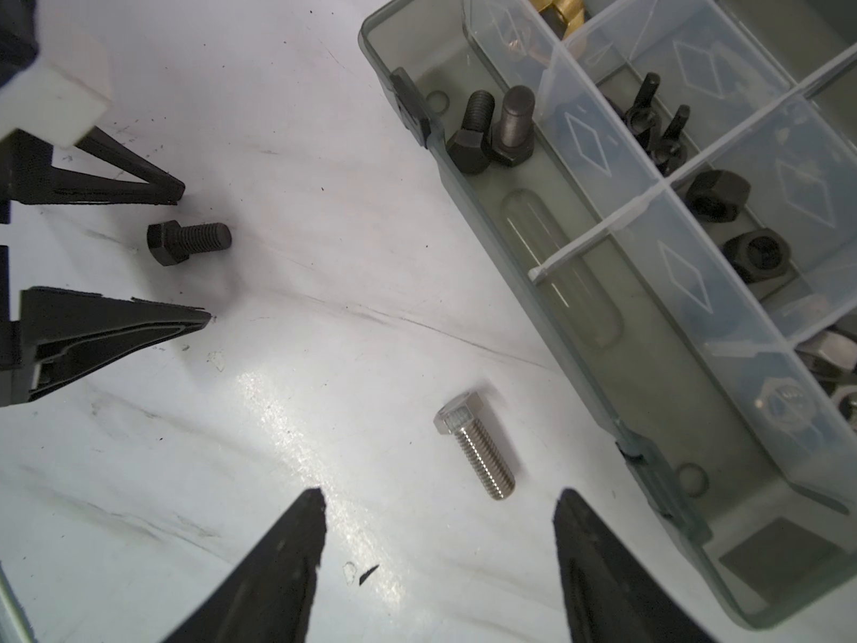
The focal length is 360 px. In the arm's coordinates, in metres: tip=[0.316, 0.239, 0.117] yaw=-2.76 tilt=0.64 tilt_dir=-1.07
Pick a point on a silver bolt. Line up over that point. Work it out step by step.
Silver bolt: pixel (477, 449)
Going straight down, the gripper lands at: (458, 450)
Error right in the image ≈ 0.010 m
Error up in the image ≈ 0.000 m
Image right, in the arm's axes = (cos(yaw), sin(yaw)) = (cos(-2.76), sin(-2.76)) = (-0.928, -0.372)
Image up, in the arm's axes = (-sin(yaw), cos(yaw)) = (0.372, -0.928)
Move = error right * image right + error up * image up = 0.010 * (-0.928, -0.372) + 0.000 * (0.372, -0.928) = (-0.009, -0.004) m
Target = tip + move = (0.316, 0.239) + (-0.009, -0.004) = (0.307, 0.235) m
Length of the move = sqrt((-0.009)^2 + (-0.004)^2) = 0.010 m
Lined up before moving (within 0.02 m)? 0.010 < 0.02, so yes
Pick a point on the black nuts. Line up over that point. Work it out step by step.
Black nuts: pixel (716, 195)
Going straight down, the gripper lands at: (458, 450)
Error right in the image ≈ 0.129 m
Error up in the image ≈ 0.116 m
Image right, in the arm's axes = (cos(yaw), sin(yaw)) = (cos(-2.76), sin(-2.76)) = (-0.928, -0.372)
Image up, in the arm's axes = (-sin(yaw), cos(yaw)) = (0.372, -0.928)
Move = error right * image right + error up * image up = 0.129 * (-0.928, -0.372) + 0.116 * (0.372, -0.928) = (-0.077, -0.156) m
Target = tip + move = (0.316, 0.239) + (-0.077, -0.156) = (0.239, 0.083) m
Length of the move = sqrt((-0.077)^2 + (-0.156)^2) = 0.174 m
Lined up before moving (within 0.02 m)? 0.174 >= 0.02, so no
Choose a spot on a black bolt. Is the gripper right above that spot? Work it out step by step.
Black bolt: pixel (187, 241)
Going straight down, the gripper lands at: (458, 450)
Error right in the image ≈ -0.159 m
Error up in the image ≈ 0.108 m
Image right, in the arm's axes = (cos(yaw), sin(yaw)) = (cos(-2.76), sin(-2.76)) = (-0.928, -0.372)
Image up, in the arm's axes = (-sin(yaw), cos(yaw)) = (0.372, -0.928)
Move = error right * image right + error up * image up = -0.159 * (-0.928, -0.372) + 0.108 * (0.372, -0.928) = (0.188, -0.041) m
Target = tip + move = (0.316, 0.239) + (0.188, -0.041) = (0.504, 0.198) m
Length of the move = sqrt(0.188^2 + (-0.041)^2) = 0.192 m
Lined up (within 0.02 m)? 0.192 >= 0.02, so no
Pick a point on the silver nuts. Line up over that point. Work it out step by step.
Silver nuts: pixel (852, 351)
Going straight down, the gripper lands at: (458, 450)
Error right in the image ≈ 0.175 m
Error up in the image ≈ 0.045 m
Image right, in the arm's axes = (cos(yaw), sin(yaw)) = (cos(-2.76), sin(-2.76)) = (-0.928, -0.372)
Image up, in the arm's axes = (-sin(yaw), cos(yaw)) = (0.372, -0.928)
Move = error right * image right + error up * image up = 0.175 * (-0.928, -0.372) + 0.045 * (0.372, -0.928) = (-0.146, -0.107) m
Target = tip + move = (0.316, 0.239) + (-0.146, -0.107) = (0.170, 0.132) m
Length of the move = sqrt((-0.146)^2 + (-0.107)^2) = 0.181 m
Lined up before moving (within 0.02 m)? 0.181 >= 0.02, so no
